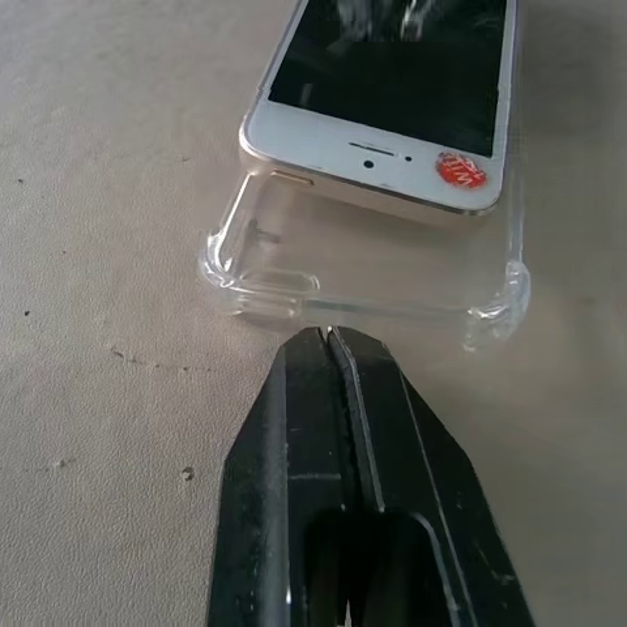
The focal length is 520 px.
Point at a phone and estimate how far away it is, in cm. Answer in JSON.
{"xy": [379, 111], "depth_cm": 11.6}
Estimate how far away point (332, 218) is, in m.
0.125
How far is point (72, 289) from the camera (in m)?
0.114
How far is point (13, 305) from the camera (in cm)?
11.3
